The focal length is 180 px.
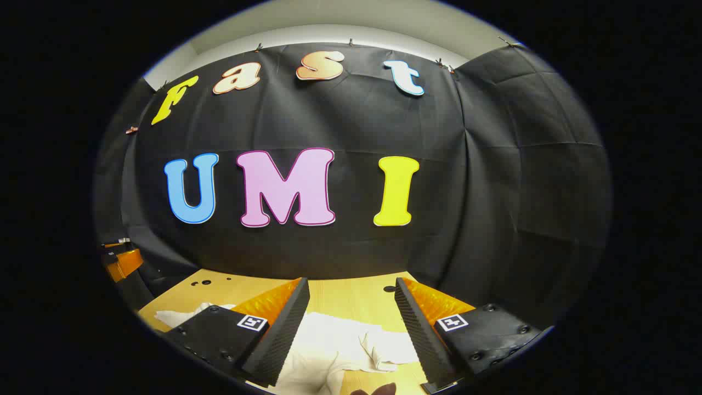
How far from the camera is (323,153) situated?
2.154 ft

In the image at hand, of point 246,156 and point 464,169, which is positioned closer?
point 246,156

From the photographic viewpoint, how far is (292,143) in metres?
0.640

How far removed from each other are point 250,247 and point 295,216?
0.270 meters

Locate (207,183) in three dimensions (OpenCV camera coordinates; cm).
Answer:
(-62.5, -9.0, 56.6)

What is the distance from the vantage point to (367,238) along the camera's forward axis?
740 millimetres

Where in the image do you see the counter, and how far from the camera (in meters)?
(346, 299), 0.584 meters

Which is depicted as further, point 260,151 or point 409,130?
point 409,130

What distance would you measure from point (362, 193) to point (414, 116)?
51.3 cm

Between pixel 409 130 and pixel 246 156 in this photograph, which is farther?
pixel 409 130

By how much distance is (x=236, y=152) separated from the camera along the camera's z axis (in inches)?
23.60

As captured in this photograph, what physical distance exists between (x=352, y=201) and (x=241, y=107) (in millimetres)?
715

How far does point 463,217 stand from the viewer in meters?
0.760

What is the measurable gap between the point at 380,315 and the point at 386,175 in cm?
60.7

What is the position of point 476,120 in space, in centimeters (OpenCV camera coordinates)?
(68.3, -50.9, 68.9)

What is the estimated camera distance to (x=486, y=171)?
67.1 cm

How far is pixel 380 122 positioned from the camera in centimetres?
69.2

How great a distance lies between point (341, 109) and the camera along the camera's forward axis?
65.3 cm
